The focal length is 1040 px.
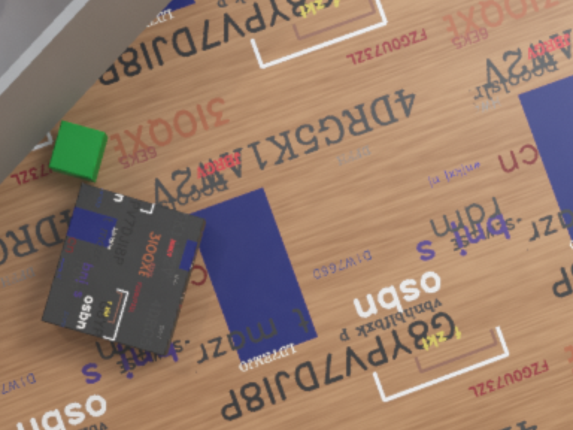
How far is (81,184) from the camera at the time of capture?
612 millimetres

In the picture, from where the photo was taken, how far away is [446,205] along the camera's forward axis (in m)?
0.650

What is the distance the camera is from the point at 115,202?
61.2 cm

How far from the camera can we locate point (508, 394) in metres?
0.641
